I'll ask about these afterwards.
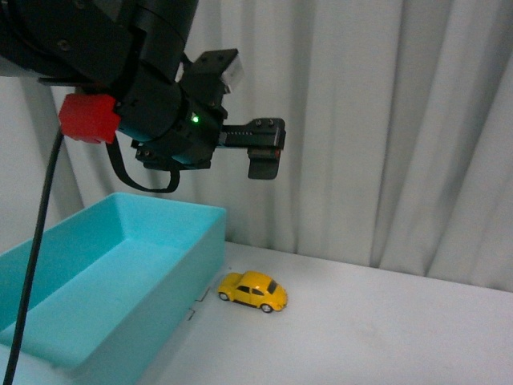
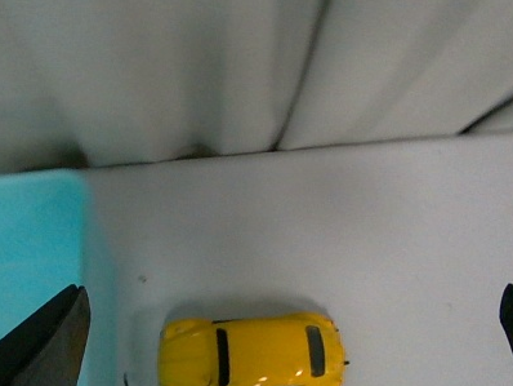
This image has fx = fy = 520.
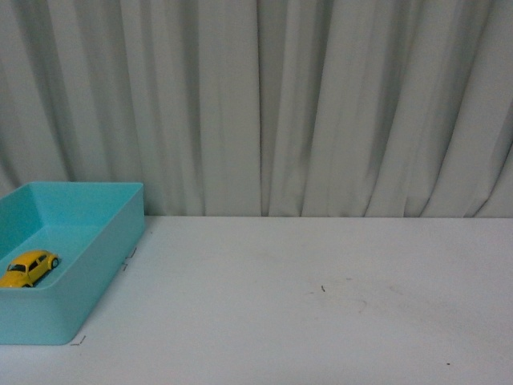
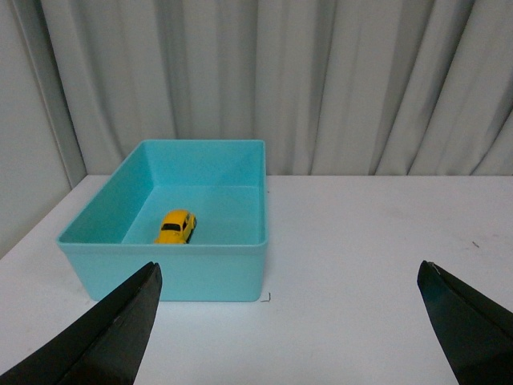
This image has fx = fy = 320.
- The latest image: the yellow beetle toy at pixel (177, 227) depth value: 18.4 in
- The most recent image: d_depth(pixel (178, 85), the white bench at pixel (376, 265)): 4.8 in
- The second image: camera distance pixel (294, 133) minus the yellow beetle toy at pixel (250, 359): 2.8 in
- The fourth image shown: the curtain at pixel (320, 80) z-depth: 23.1 in
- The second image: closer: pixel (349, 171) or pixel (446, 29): pixel (446, 29)
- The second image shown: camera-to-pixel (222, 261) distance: 12.7 in
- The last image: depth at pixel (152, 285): 3.7 in
